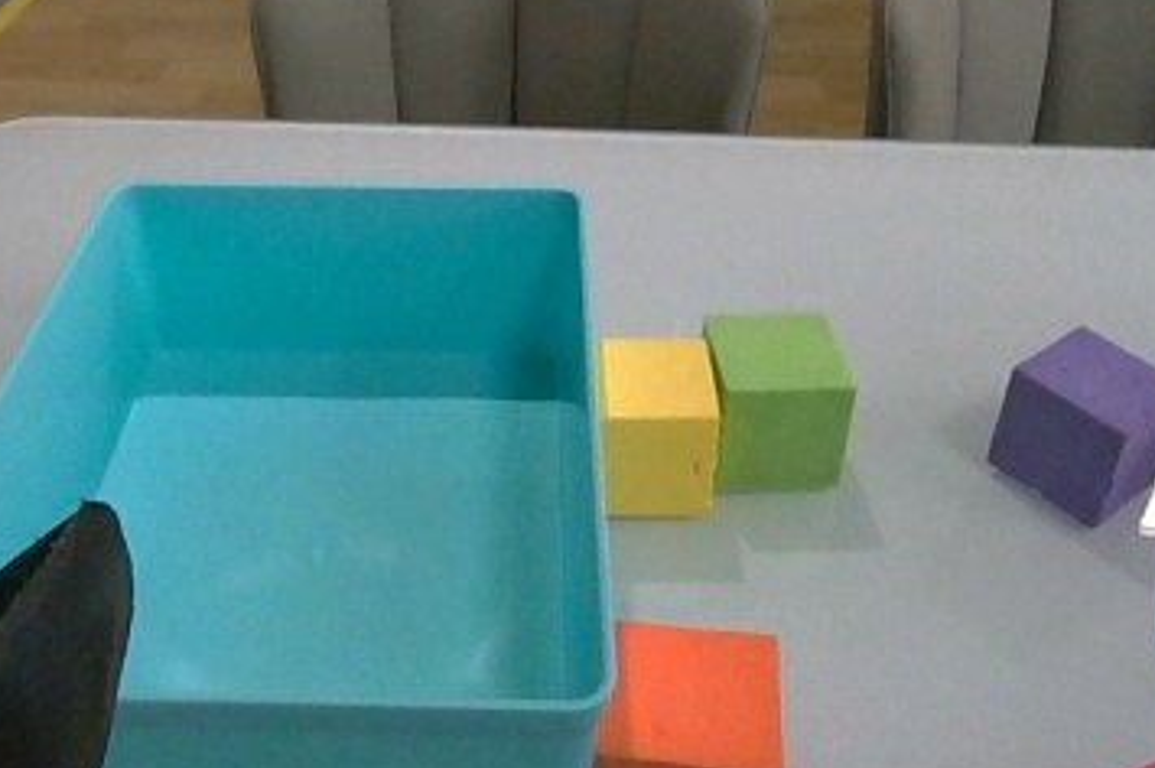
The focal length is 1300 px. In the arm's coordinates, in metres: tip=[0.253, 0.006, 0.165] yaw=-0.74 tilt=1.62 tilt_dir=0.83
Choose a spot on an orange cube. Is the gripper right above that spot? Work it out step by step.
Orange cube: pixel (691, 737)
Where the gripper would land: below the image
Offset right in the image: about 0.057 m
Offset up in the image: about 0.234 m
Image right, in the arm's axes = (cos(yaw), sin(yaw)) = (cos(-0.74), sin(-0.74)) = (0.738, -0.674)
Image up, in the arm's axes = (-sin(yaw), cos(yaw)) = (0.674, 0.738)
Move = offset right * image right + offset up * image up = 0.057 * (0.738, -0.674) + 0.234 * (0.674, 0.738) = (0.200, 0.134) m
New position = tip + move = (0.253, 0.006) + (0.200, 0.134) = (0.453, 0.140) m
Distance to move = sqrt(0.200^2 + 0.134^2) = 0.241 m
Lined up (within 0.02 m)? 0.241 >= 0.02, so no
